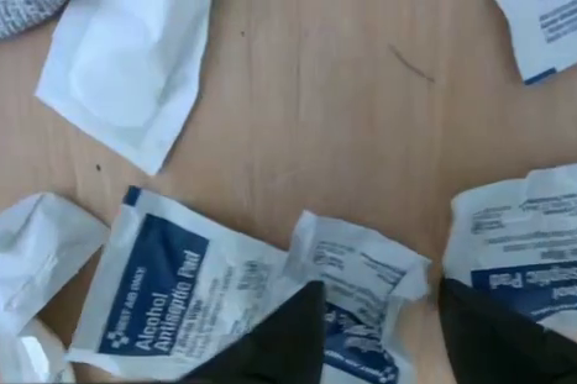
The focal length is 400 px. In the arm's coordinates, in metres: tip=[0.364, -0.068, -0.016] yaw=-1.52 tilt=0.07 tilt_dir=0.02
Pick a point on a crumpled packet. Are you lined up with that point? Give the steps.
Crumpled packet: at (353, 308)
Where the gripper would land: (378, 293)
Gap right in the image ≈ -0.007 m
Gap up in the image ≈ 0.001 m
Image right, in the arm's axes = (cos(yaw), sin(yaw)) = (cos(-1.52), sin(-1.52)) = (0.051, -0.999)
Image up, in the arm's axes = (-sin(yaw), cos(yaw)) = (0.999, 0.051)
Move = gap right × image right + gap up × image up = -0.007 × (0.051, -0.999) + 0.001 × (0.999, 0.051) = (0.001, 0.007) m
New position = tip + move = (0.364, -0.068) + (0.001, 0.007) = (0.365, -0.061) m
Distance to move = √(0.001² + 0.007²) = 0.007 m
Lined up (within 0.02 m)? 0.007 < 0.02, so yes
